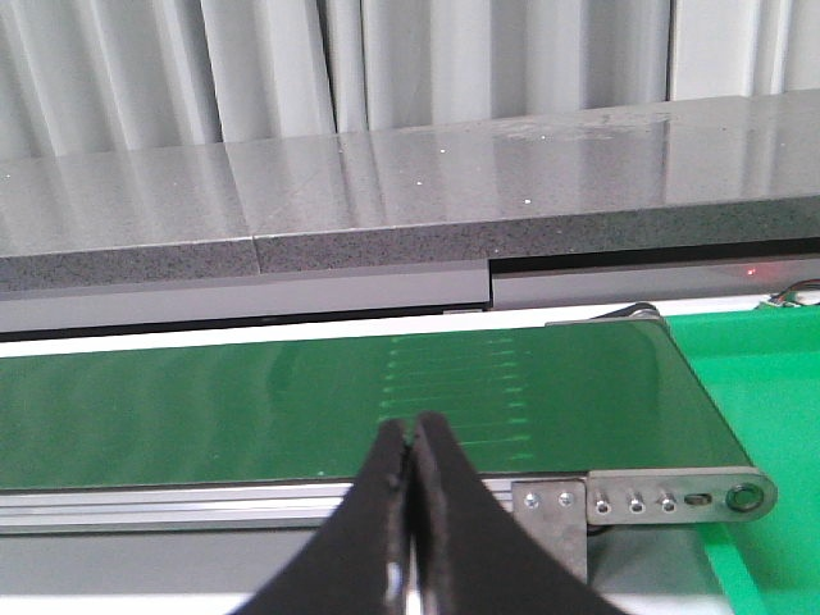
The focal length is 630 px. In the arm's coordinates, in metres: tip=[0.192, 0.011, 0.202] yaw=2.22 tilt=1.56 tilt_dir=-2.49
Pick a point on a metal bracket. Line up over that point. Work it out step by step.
Metal bracket: at (551, 505)
Going straight down, the gripper lands: below the image
Gap right in the image ≈ 0.052 m
Gap up in the image ≈ 0.145 m
Image right, in the arm's axes = (cos(yaw), sin(yaw)) = (cos(2.22), sin(2.22)) = (-0.605, 0.797)
Image up, in the arm's axes = (-sin(yaw), cos(yaw)) = (-0.797, -0.605)
Move = gap right * image right + gap up * image up = 0.052 * (-0.605, 0.797) + 0.145 * (-0.797, -0.605) = (-0.147, -0.046) m
Goal = tip + move = (0.192, 0.011) + (-0.147, -0.046) = (0.045, -0.035) m
Length of the move = sqrt((-0.147)^2 + (-0.046)^2) = 0.154 m
Lined up to begin with (within 0.02 m)? 0.154 >= 0.02, so no
